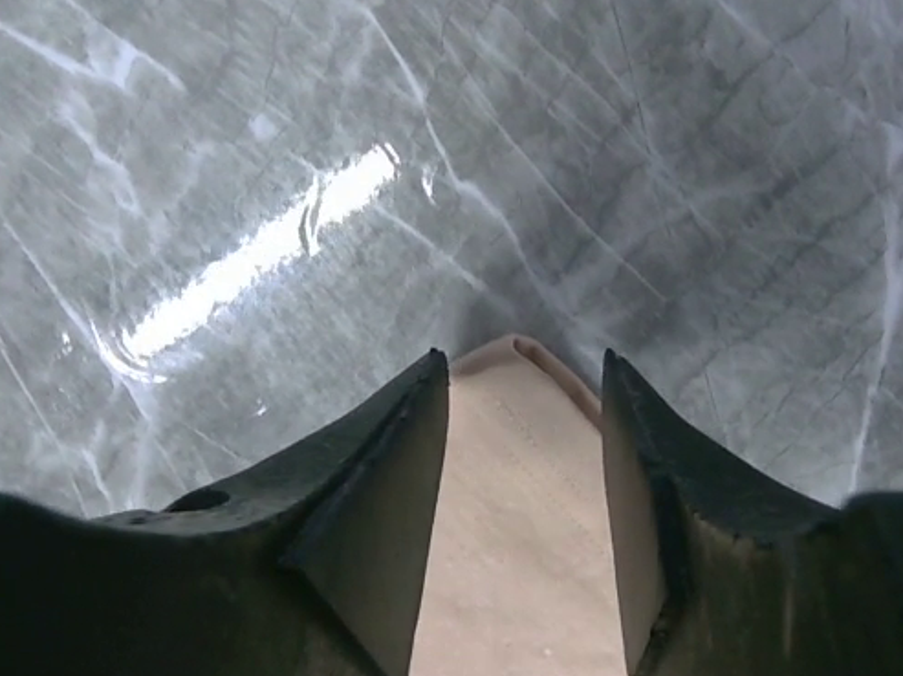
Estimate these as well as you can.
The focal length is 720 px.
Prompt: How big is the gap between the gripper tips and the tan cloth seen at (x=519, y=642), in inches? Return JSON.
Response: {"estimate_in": 3.4}

